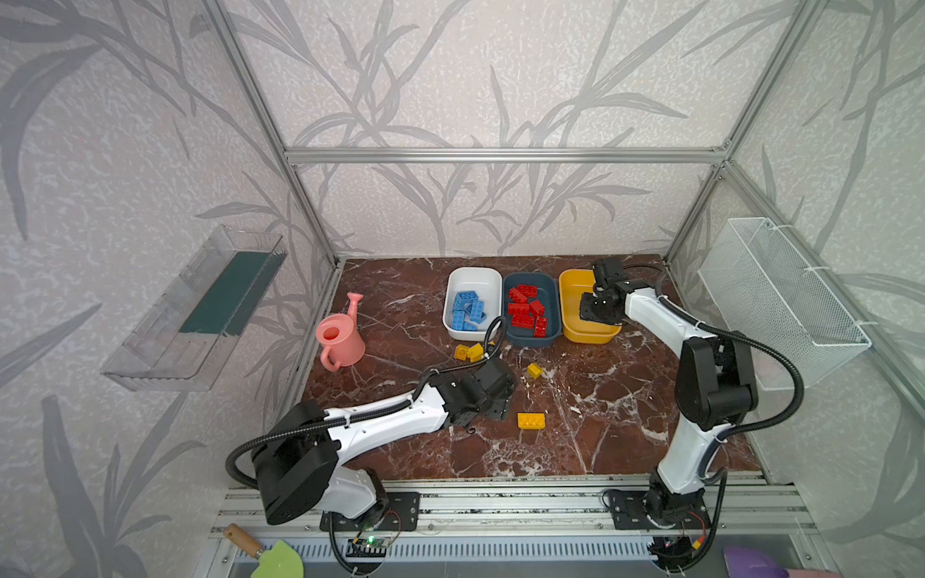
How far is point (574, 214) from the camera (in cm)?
114.6
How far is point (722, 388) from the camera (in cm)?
51.6
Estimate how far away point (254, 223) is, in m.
0.876
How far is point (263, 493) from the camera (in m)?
0.428
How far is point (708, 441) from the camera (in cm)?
55.4
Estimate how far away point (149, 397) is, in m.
0.609
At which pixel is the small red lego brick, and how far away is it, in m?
(536, 308), 1.061 m
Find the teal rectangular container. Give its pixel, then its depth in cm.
(548, 286), 109.1 cm
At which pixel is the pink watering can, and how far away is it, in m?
(344, 346), 0.891 m
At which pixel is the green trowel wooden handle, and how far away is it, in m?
(246, 542), 0.702 m
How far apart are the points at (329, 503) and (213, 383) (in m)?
0.277
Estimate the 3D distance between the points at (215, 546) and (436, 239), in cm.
93.3
